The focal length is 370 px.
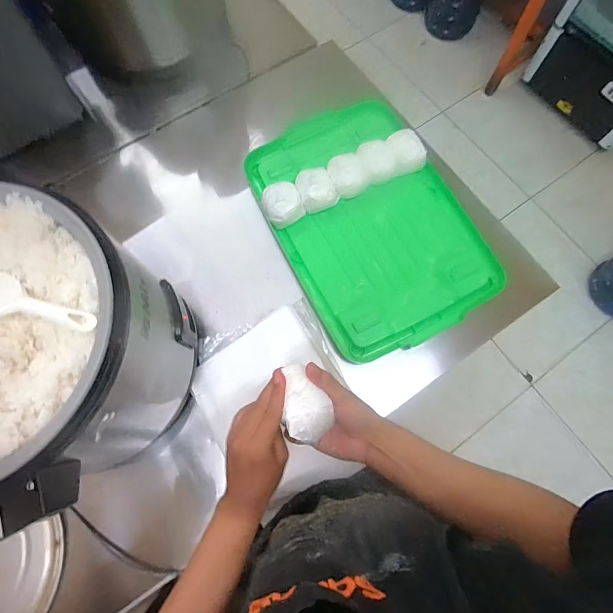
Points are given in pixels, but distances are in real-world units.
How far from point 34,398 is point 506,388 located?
5.079 feet

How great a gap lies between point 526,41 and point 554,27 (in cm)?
13.2

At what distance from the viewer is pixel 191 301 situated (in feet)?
2.51

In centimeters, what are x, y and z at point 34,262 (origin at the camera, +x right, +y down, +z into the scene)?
(-33.1, -5.4, 44.4)

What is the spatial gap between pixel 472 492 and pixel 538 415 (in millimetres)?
1269

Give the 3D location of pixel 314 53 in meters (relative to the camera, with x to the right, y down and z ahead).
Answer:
(0.019, -0.628, 0.909)

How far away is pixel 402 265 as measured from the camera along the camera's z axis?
75.7cm

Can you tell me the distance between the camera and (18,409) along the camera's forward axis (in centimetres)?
37.0

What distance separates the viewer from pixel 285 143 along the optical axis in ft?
2.71

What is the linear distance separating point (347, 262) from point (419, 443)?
16.44 inches

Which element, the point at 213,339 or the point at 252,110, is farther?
the point at 252,110

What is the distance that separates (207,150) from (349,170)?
0.44 m

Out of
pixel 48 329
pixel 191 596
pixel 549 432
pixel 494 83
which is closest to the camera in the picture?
pixel 191 596

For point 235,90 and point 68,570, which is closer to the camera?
point 68,570

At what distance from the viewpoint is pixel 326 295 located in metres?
0.73

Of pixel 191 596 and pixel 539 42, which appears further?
pixel 539 42

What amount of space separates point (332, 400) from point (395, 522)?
0.460ft

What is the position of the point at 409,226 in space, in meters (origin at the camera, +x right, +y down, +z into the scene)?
(0.221, -0.172, 0.789)

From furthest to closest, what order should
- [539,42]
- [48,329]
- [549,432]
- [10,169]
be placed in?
1. [539,42]
2. [549,432]
3. [10,169]
4. [48,329]

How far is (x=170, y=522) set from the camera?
0.78 m

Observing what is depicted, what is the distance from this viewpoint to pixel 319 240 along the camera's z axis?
776mm

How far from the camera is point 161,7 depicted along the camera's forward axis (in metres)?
0.92

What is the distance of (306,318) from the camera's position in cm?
72.3
